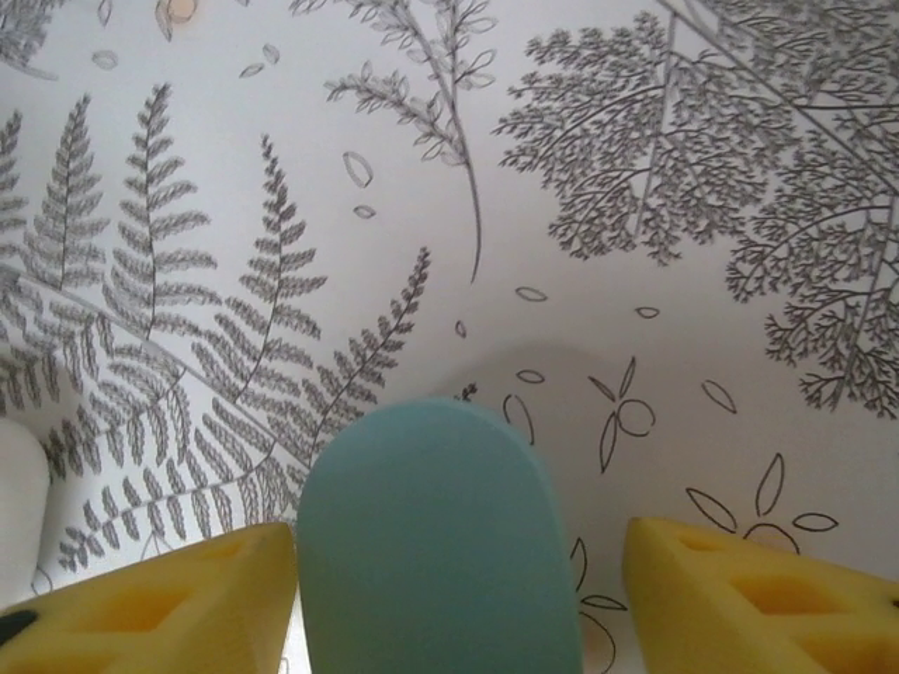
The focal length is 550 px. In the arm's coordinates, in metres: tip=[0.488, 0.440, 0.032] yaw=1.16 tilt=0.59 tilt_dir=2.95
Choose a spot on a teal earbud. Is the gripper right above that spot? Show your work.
Teal earbud: at (436, 548)
Spot straight below the gripper: (460, 545)
Error right in the picture ≈ -0.002 m
Error up in the picture ≈ 0.004 m
Picture right, in the arm's axes = (cos(yaw), sin(yaw)) = (cos(1.16), sin(1.16)) = (0.399, 0.917)
Picture up, in the arm's axes = (-sin(yaw), cos(yaw)) = (-0.917, 0.399)
Move = error right × picture right + error up × picture up = -0.002 × (0.399, 0.917) + 0.004 × (-0.917, 0.399) = (-0.004, 0.000) m
Goal = tip + move = (0.488, 0.440) + (-0.004, 0.000) = (0.484, 0.440) m
Length of the move = √((-0.004)² + 0.000²) = 0.004 m
Lined up (within 0.02 m)? 0.004 < 0.02, so yes
